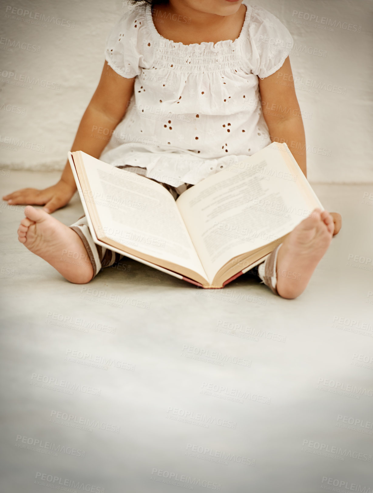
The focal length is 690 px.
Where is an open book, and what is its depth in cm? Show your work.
Location: (198, 215)
Edges: (86, 215), (323, 209)
Apparent size = sqrt((323 - 86)**2 + (215 - 209)**2) = 237 px
True size ~ 28.8 cm
Depth = focal length * true size / apparent size = 690 * 28.8 / 237 = 83.8 cm
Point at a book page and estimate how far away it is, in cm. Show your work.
Location: (245, 207)
Edges: (192, 238), (302, 173)
Apparent size = sqrt((302 - 192)**2 + (238 - 173)**2) = 128 px
True size ~ 15.9 cm
Depth = focal length * true size / apparent size = 690 * 15.9 / 128 = 85.7 cm
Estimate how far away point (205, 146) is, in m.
1.02
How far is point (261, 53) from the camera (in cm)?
100.2
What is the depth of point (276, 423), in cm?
64.8
